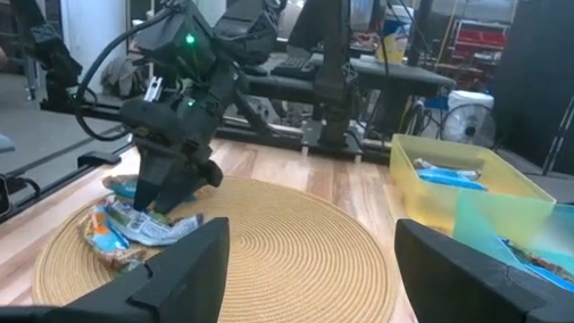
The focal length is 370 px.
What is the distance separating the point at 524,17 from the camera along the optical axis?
3.272 meters

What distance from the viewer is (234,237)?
43.4 cm

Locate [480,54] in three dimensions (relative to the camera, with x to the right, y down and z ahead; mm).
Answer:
(1713, -954, 3313)

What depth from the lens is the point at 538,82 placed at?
3160 millimetres

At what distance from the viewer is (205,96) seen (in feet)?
1.436

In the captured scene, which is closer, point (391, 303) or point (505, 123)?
point (391, 303)

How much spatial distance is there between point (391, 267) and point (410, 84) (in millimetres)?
1032

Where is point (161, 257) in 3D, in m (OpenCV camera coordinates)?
(-0.026, 0.020, 0.076)

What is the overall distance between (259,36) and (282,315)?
32.7cm

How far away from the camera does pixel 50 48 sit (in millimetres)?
712

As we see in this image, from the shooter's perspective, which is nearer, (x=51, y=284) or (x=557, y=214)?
(x=51, y=284)

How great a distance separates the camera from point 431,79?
4.318 feet

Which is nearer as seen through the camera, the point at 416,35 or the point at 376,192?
the point at 376,192

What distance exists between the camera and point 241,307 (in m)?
0.329

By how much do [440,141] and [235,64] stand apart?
18.06 inches

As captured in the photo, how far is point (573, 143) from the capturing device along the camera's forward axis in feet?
9.773

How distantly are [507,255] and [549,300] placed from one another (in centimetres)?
34.7

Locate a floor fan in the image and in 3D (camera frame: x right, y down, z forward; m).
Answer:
(468, 121), at (1.298, -0.288, 2.665)
